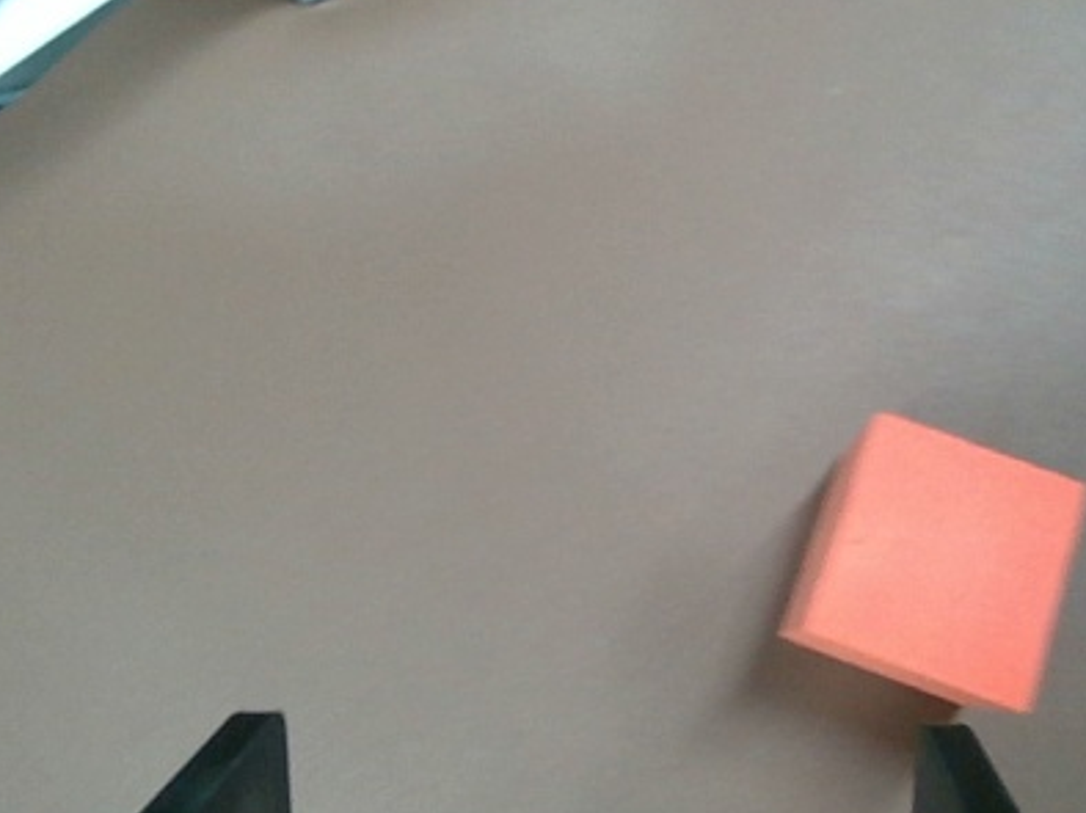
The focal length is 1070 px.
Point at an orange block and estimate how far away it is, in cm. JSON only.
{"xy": [946, 538], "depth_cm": 27.9}
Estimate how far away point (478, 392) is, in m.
0.35
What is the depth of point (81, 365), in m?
0.35
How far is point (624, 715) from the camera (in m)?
0.32
